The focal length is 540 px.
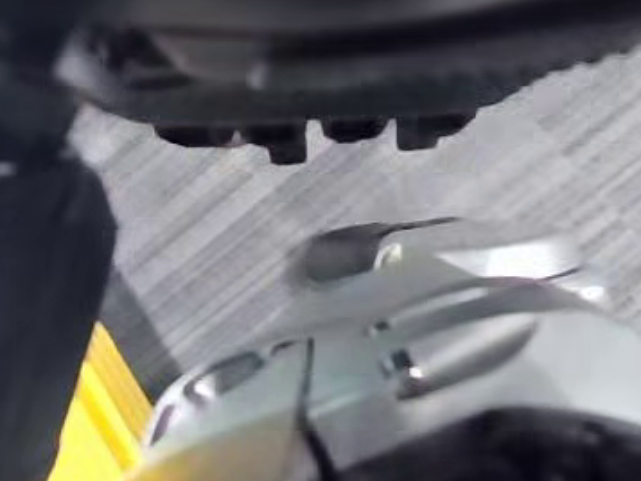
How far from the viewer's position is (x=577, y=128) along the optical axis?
2.127 ft

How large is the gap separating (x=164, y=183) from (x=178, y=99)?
0.660 metres

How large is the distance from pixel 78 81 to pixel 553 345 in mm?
105

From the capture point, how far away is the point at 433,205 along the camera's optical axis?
660 millimetres

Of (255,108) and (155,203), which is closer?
(255,108)

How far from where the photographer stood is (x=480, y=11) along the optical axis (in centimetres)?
5.0

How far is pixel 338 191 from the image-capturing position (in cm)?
67.3

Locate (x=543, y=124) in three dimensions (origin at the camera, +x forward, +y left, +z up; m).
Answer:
(0.652, -0.248, 0.130)

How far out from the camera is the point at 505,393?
104 millimetres

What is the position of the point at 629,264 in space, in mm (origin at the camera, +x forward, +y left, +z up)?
(637, -330, -26)

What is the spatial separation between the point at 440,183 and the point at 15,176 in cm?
63.0

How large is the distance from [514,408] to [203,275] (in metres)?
0.612

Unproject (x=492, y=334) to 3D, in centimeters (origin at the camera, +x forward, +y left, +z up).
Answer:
(12.5, -3.7, -2.1)

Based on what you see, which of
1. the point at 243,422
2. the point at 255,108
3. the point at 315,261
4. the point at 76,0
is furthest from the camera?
the point at 315,261

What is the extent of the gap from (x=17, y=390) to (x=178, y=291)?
648 mm

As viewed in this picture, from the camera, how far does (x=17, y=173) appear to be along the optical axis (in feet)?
0.188

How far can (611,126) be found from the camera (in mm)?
645

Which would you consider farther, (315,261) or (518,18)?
(315,261)

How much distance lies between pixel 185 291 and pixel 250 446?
60.8 cm

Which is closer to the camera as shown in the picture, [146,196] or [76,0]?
[76,0]

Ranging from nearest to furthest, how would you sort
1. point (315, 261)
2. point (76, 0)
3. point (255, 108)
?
1. point (76, 0)
2. point (255, 108)
3. point (315, 261)

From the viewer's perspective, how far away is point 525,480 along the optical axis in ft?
0.279

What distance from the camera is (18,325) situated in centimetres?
5.5
